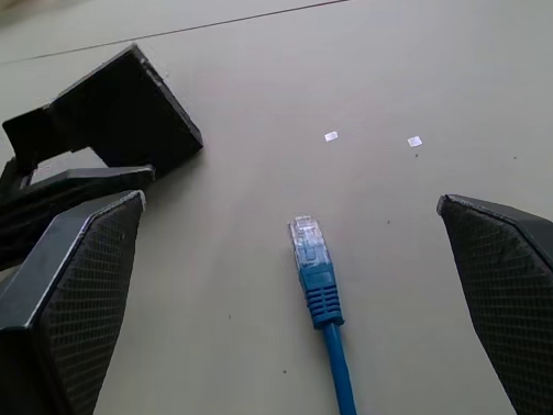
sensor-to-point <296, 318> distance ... 6.6 inches.
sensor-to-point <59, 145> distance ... 8.2 inches.
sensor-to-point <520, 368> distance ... 2.9 inches.
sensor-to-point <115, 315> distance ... 3.0 inches.
